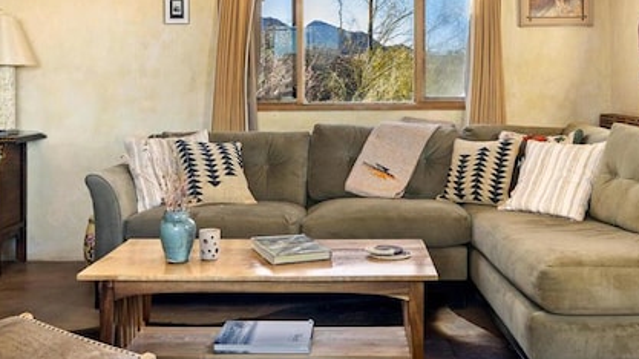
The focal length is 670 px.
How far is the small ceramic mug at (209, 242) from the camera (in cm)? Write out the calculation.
Opposite edges: (209, 227), (209, 261)
Real size ~ 12.7 cm
Size in pixels = 261 - 227 = 34 px
Distance from the camera = focal length * real size / size in pixels = 670 * 12.7 / 34 = 250.3 cm
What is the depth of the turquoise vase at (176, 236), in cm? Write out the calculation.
Opposite edges: (178, 209), (178, 264)
Real size ~ 20.5 cm
Size in pixels = 264 - 209 = 55 px
Distance from the camera = focal length * real size / size in pixels = 670 * 20.5 / 55 = 249.7 cm
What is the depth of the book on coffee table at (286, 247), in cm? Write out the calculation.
Opposite edges: (255, 252), (327, 247)
Real size ~ 28.0 cm
Size in pixels = sqrt((327 - 255)**2 + (252 - 247)**2) = 72 px
Distance from the camera = focal length * real size / size in pixels = 670 * 28.0 / 72 = 260.6 cm
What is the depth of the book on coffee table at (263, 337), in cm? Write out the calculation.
Opposite edges: (215, 337), (313, 337)
Real size ~ 36.5 cm
Size in pixels = 313 - 215 = 98 px
Distance from the camera = focal length * real size / size in pixels = 670 * 36.5 / 98 = 249.5 cm
